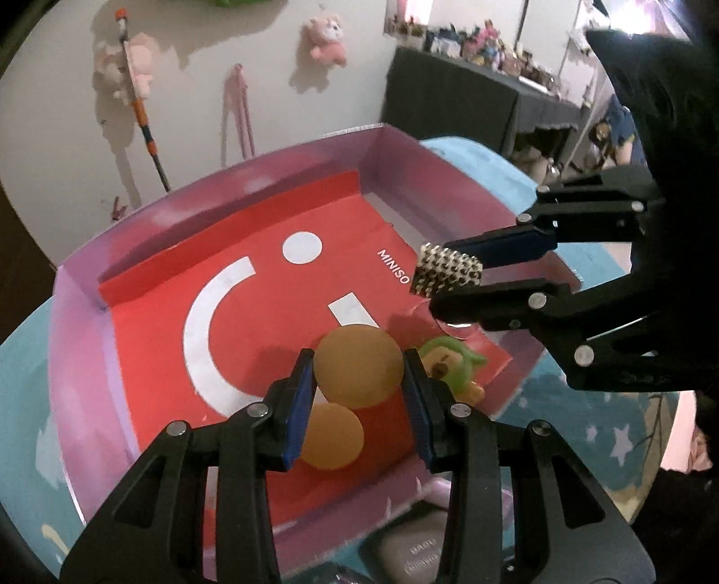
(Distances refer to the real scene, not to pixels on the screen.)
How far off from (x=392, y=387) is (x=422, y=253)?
2.29 inches

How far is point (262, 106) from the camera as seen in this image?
2.974ft

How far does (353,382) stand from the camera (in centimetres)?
10.3

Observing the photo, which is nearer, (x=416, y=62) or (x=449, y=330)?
(x=449, y=330)

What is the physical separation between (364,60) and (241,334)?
1.352m

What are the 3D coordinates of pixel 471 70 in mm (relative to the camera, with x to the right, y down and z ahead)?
(454, -857, 779)

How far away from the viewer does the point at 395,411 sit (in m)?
0.156

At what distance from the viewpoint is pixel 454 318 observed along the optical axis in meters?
0.115

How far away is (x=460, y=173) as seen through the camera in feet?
0.633

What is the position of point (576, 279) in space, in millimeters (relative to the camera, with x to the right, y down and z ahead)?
(146, -5, 142)

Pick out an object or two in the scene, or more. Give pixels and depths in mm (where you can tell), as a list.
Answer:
- orange ball (358, 368): 106 mm
- pink box (85, 359)

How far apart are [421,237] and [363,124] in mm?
1328

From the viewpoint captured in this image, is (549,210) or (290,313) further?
(290,313)

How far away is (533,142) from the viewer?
1576 mm

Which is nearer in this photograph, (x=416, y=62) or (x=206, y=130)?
(x=206, y=130)

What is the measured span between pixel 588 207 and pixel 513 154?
225.2 centimetres

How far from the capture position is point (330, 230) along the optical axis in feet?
0.758

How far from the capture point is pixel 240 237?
21.5cm
